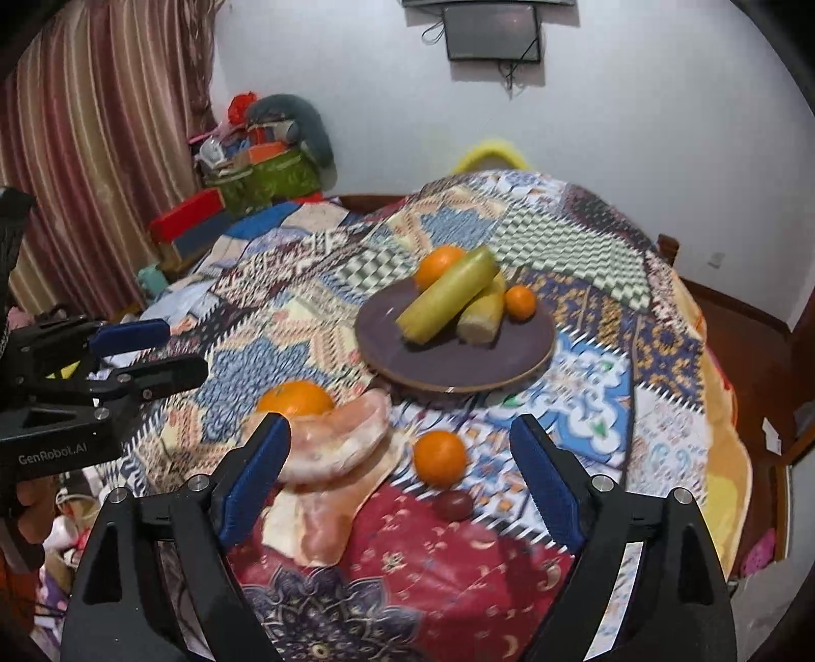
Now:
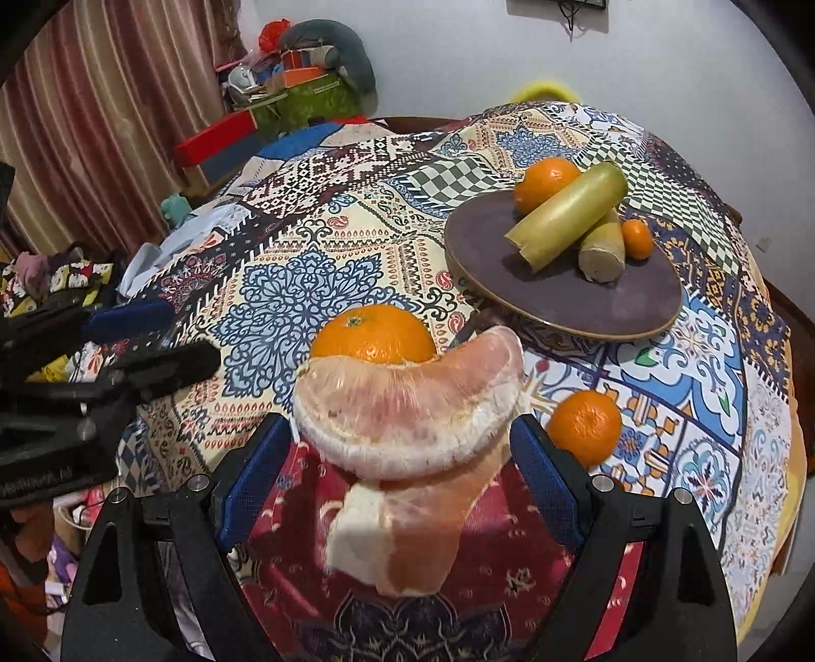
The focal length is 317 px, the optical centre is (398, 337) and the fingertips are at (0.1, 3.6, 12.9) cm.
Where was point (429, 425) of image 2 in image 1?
[316, 451]
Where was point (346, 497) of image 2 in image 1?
[275, 498]
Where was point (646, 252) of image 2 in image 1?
[530, 311]
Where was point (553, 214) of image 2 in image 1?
[432, 299]
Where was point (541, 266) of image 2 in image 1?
[426, 340]
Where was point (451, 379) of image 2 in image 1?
[333, 424]
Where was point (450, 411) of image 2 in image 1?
[329, 443]
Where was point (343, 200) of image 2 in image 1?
[285, 296]
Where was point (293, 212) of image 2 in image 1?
[249, 304]
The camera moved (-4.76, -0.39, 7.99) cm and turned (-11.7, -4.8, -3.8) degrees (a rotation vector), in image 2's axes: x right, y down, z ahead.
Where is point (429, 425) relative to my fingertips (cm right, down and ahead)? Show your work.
Match in image 1: (316, 451)
Lens distortion: too large to triangulate
Depth by eye ≈ 10.9 cm
Right of the camera = (x − centre x) × depth / focal length = (429 − 398) × 10.9 / 317 = 1.1 cm
Down from the camera = (y − centre y) × depth / focal length = (425 − 337) × 10.9 / 317 = 3.0 cm
From the fingertips = (right, down, depth) − fingertips = (1.1, 3.0, 10.9) − (0.1, 3.6, 12.9) = (1.0, -0.6, -2.0) cm
Between the fingers? maybe
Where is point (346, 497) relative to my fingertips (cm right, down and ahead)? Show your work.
Match in image 1: (275, 498)
Lens distortion: too large to triangulate
Depth by eye ≈ 11.4 cm
Right of the camera ≈ -2.1 cm
Down from the camera ≈ 6.4 cm
From the fingertips = (right, down, depth) − fingertips = (-2.1, 6.4, 11.4) − (0.1, 3.6, 12.9) = (-2.2, 2.8, -1.5) cm
Between the fingers? no
